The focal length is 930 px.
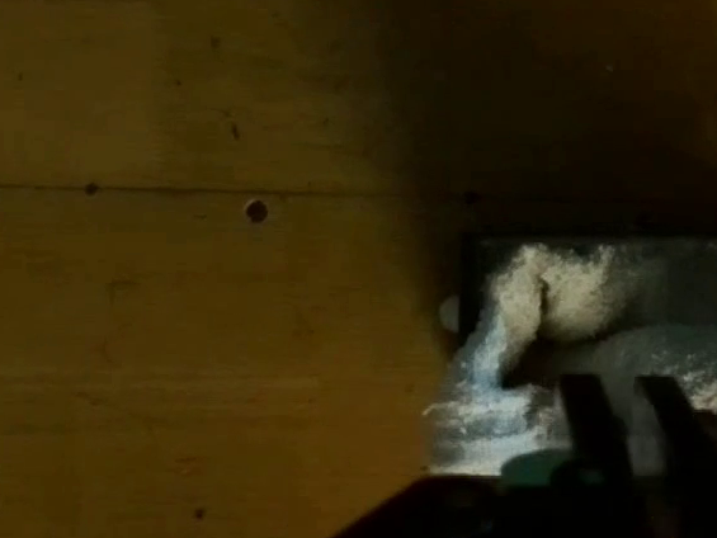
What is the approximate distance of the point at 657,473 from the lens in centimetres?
14.1

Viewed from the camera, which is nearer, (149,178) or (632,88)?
(632,88)

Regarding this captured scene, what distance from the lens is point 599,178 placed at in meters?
0.378

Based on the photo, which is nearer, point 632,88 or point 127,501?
point 632,88

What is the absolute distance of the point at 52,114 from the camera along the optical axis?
40.6cm

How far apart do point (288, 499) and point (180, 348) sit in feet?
0.262

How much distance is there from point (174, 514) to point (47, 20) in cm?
21.4

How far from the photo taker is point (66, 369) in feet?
1.354

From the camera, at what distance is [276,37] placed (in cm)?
39.1

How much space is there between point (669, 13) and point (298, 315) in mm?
196

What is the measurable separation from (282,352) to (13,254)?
12.1cm

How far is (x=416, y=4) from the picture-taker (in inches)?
15.08

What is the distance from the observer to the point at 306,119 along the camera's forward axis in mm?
392

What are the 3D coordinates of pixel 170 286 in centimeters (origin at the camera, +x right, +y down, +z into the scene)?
(-7.8, 0.8, 40.5)

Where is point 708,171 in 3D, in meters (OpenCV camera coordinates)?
(0.144, -0.040, 0.372)

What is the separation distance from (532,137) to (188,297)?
0.523 feet

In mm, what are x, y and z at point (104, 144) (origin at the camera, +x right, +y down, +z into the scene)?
(-104, -52, 404)

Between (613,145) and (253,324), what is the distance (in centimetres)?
16.8

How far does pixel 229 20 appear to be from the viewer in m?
0.394

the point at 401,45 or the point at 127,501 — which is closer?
the point at 401,45

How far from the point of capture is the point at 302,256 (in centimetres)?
39.6
